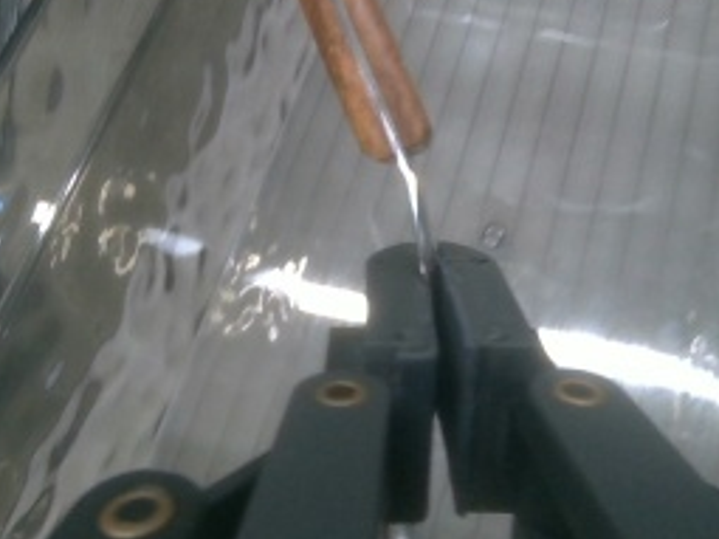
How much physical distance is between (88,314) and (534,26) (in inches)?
6.34

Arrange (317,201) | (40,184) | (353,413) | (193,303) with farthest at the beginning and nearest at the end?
(317,201) > (193,303) > (40,184) > (353,413)

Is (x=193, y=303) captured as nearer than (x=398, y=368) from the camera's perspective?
No

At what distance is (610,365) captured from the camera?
0.530 feet

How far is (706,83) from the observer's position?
18.3cm

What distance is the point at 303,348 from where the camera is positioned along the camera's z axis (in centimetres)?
17.6

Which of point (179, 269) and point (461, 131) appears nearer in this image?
point (179, 269)

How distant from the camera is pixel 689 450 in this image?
0.498ft

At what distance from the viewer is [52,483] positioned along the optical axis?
0.132m

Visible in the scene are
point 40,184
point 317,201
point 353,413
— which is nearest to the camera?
point 353,413

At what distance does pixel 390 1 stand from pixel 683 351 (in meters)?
0.146

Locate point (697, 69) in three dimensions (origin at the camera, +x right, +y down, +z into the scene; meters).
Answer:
(0.105, -0.062, 0.185)

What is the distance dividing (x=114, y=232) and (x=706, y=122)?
16.7 centimetres

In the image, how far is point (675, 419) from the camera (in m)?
0.155

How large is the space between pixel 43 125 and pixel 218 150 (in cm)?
4.1

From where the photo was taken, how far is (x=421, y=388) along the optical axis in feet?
0.247

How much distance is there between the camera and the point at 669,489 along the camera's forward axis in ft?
0.172

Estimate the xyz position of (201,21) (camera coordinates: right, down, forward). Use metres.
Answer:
(-0.037, -0.058, 0.141)

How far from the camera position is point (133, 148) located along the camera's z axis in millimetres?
130

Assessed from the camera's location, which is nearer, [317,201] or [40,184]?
[40,184]

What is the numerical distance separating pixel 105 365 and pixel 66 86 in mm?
67

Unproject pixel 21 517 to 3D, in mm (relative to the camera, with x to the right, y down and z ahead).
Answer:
(-68, 50, 125)
